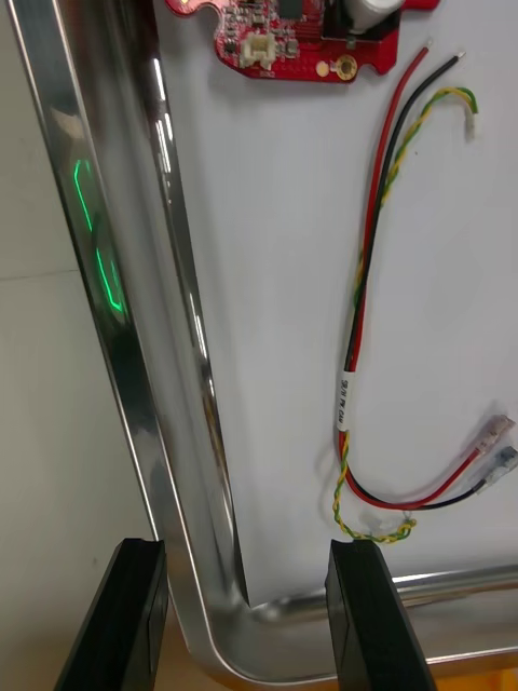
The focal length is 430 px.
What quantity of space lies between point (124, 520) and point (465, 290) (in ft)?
0.52

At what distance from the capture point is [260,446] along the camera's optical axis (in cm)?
16.1

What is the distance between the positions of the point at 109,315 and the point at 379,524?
13.6cm

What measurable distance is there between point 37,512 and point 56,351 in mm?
71

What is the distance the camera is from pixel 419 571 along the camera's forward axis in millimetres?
183

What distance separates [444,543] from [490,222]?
0.427 feet

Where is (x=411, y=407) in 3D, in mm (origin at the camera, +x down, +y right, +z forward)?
(23, 60, 158)

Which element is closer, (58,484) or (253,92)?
(253,92)

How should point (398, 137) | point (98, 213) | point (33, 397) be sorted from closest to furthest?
point (98, 213) < point (398, 137) < point (33, 397)

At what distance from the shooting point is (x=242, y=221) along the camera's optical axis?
0.443 feet

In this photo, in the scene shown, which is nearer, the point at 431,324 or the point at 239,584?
the point at 431,324

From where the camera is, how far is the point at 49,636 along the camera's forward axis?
0.19 meters

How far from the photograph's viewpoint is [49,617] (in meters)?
0.19

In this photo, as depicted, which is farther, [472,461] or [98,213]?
[472,461]

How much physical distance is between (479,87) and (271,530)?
170mm

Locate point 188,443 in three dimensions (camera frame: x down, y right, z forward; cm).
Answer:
(3.2, -2.0, 14.0)

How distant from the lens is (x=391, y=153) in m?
0.13

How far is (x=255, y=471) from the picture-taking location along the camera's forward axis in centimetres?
16.4

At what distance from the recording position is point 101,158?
0.343 feet

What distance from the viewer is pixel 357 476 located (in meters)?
0.17

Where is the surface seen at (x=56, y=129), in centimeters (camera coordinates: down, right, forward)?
(-5.1, -4.5, 9.9)

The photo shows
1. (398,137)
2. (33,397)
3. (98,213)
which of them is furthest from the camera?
(33,397)

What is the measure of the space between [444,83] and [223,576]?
7.22 inches
